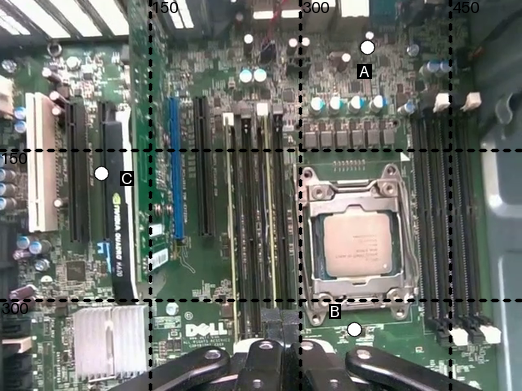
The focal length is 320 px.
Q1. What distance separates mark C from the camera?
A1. around 21.0cm

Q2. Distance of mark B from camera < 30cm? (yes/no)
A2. yes

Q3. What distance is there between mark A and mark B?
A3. around 18.9cm

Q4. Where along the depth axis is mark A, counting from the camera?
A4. around 21.7cm

